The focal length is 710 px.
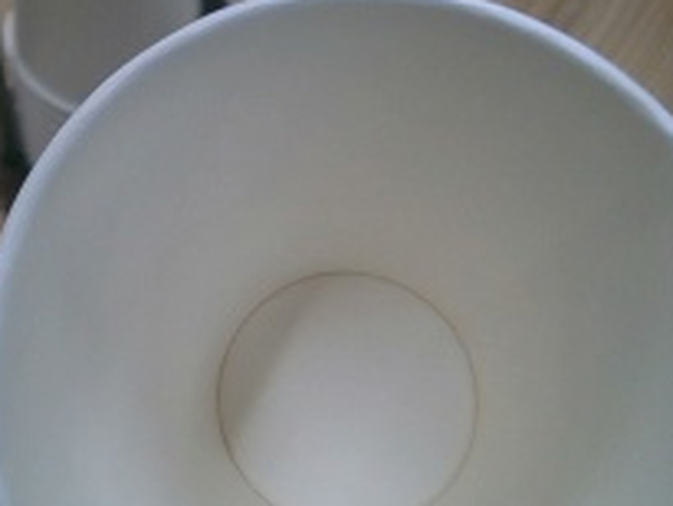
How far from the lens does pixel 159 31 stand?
0.563ft

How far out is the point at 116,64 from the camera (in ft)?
0.580

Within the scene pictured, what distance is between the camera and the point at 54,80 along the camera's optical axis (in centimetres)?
18.6

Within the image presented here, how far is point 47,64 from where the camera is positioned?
7.25 inches

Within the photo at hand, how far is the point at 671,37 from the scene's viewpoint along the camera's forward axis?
0.369m

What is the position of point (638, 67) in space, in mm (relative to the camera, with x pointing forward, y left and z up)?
(351, -136, 85)

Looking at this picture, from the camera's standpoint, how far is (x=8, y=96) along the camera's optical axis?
0.673 ft

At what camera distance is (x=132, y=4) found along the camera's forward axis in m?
0.165

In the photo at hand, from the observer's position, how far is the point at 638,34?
36.6 cm

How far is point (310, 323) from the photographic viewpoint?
0.113 m
